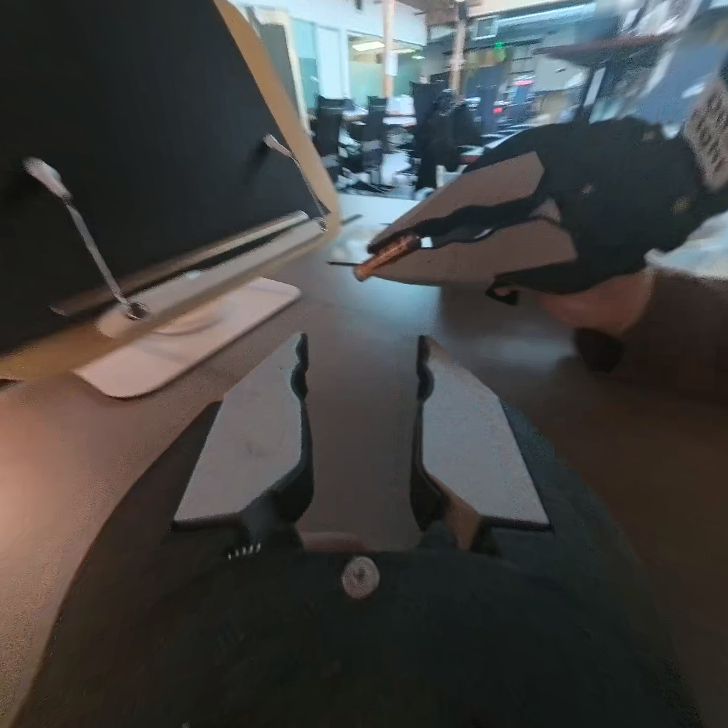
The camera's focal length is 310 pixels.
Q1. How far away from the viewer does the dark table located at (354, 315) sit, in centimetres? Round it. Number only.
A1. 35

Q2. How far away from the viewer does the battery located at (388, 258) sit, in centimetres? Round it. Number only.
A2. 17

Q3. How far away from the viewer does pixel (266, 360) sit, in centimetres? Round it. Number only.
A3. 11

Q4. How far away from the viewer does pixel (36, 155) sit, in centimetres? Round it. Number only.
A4. 17

Q5. How far away from the viewer does pixel (477, 32) sit, in centimetres? Round it. Number only.
A5. 489

Q6. How far away from the viewer does pixel (724, 203) sit, in centimetres? Round it. Number only.
A6. 15

